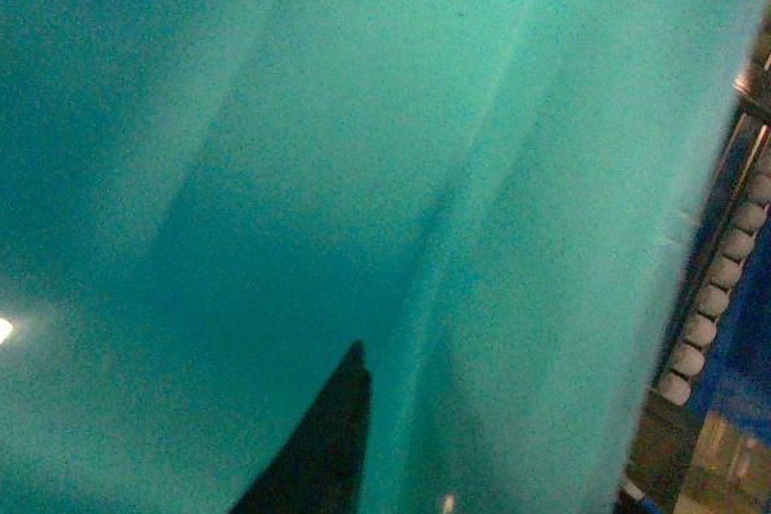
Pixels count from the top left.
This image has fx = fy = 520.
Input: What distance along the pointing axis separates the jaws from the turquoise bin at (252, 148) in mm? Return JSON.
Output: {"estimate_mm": 70}
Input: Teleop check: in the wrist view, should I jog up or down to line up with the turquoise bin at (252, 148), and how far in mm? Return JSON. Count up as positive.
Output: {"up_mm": 16}
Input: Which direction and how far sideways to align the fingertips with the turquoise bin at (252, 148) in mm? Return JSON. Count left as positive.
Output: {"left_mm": 46}
